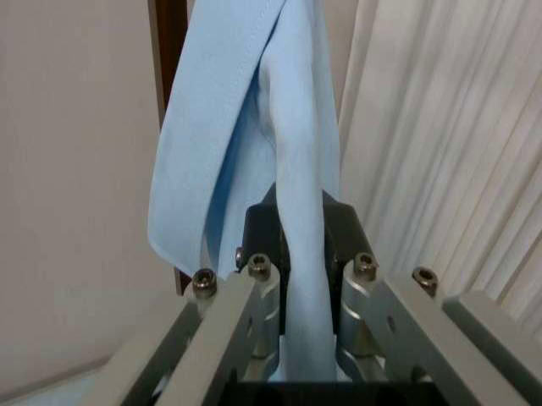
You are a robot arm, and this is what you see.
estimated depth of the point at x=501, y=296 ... 19.0 inches
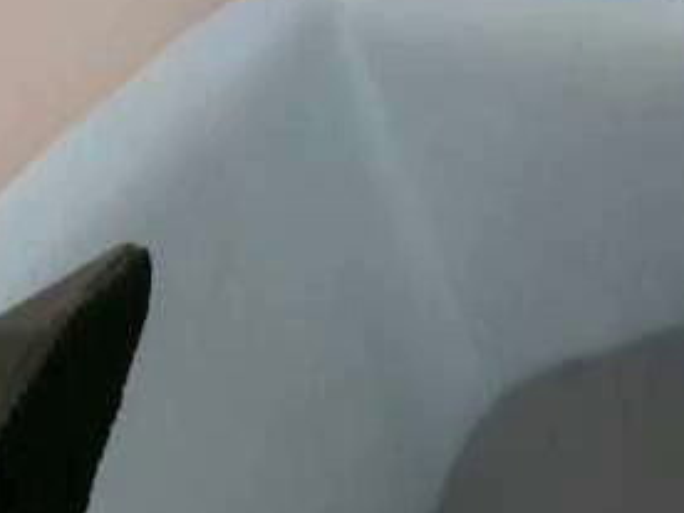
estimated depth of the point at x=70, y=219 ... 20.4 inches
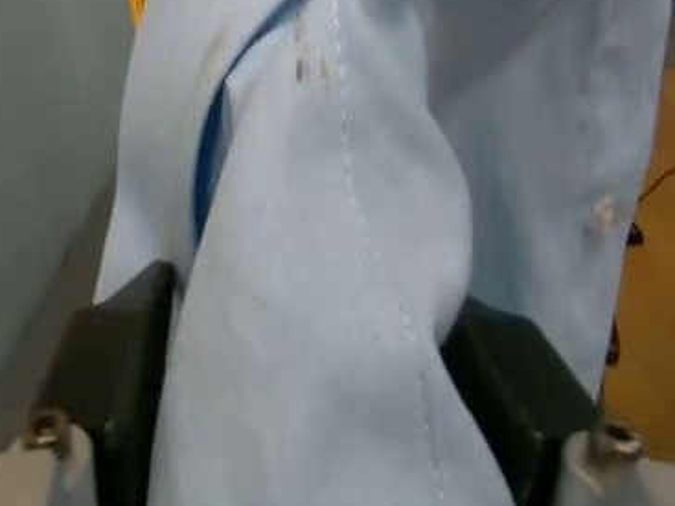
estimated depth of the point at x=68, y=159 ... 28.8 inches
